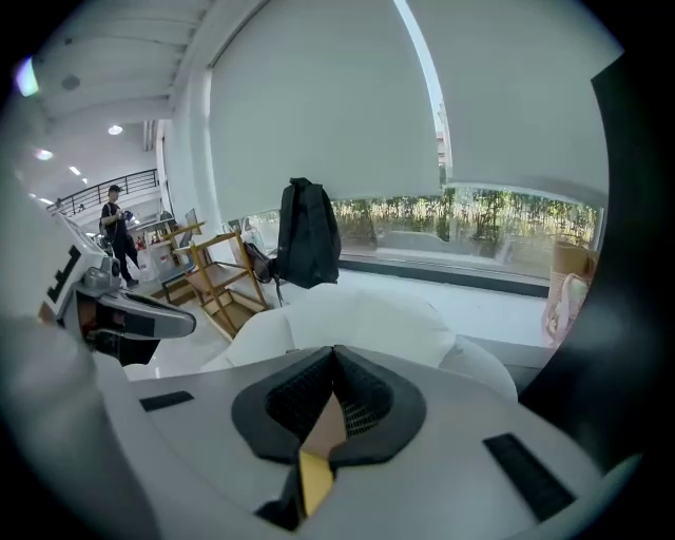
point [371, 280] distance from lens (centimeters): 76
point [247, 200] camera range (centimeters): 102
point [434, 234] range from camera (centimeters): 85
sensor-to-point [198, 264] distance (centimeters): 59
